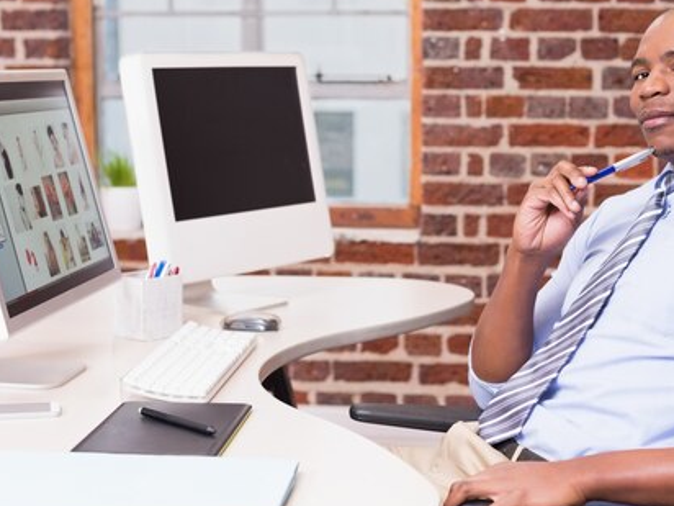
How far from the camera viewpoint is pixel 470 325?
3836mm

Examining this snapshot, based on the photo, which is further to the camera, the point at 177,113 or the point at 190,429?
the point at 177,113

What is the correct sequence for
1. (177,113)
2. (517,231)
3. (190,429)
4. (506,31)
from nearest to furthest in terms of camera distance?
(190,429) < (517,231) < (177,113) < (506,31)

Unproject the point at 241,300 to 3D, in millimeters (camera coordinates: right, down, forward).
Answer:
(-189, 94, 2681)

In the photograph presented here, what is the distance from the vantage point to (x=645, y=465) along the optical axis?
153 cm

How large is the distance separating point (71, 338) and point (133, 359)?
8.2 inches

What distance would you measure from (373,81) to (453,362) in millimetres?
855

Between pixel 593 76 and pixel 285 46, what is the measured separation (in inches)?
36.3

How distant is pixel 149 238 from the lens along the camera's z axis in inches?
99.0

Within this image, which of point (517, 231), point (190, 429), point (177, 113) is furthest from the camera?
point (177, 113)

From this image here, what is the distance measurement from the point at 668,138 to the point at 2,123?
3.13 feet

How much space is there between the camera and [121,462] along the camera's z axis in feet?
4.97

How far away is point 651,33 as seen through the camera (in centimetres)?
184

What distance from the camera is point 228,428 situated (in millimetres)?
1708

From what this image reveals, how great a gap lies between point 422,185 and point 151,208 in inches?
56.2

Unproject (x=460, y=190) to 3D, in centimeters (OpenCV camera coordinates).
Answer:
(35, -18, 379)

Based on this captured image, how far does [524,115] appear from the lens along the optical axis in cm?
375

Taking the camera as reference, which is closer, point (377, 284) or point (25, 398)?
point (25, 398)

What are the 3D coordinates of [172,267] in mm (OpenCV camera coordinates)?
(-297, 26, 2448)

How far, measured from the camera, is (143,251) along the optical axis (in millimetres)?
3934

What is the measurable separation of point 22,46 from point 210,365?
2.20 meters

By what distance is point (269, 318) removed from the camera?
243 centimetres

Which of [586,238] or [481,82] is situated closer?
[586,238]
